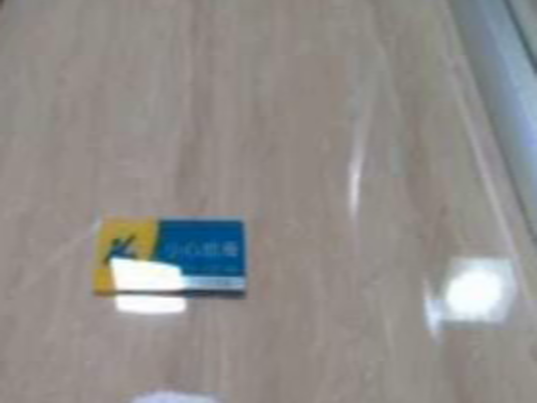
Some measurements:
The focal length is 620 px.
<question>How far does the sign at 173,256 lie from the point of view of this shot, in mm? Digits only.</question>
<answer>495</answer>
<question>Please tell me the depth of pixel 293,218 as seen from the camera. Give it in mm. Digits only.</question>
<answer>529</answer>
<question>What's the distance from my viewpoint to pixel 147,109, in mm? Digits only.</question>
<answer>604</answer>
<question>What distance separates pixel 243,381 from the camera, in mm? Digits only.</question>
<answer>434</answer>
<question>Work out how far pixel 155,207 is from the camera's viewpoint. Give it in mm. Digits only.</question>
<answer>530</answer>
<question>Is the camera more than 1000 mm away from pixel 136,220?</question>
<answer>no</answer>
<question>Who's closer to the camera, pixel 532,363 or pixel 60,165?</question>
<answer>pixel 532,363</answer>
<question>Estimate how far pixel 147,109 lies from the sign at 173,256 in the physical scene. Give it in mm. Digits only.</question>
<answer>154</answer>
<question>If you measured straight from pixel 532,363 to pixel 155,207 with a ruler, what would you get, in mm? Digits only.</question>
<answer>296</answer>
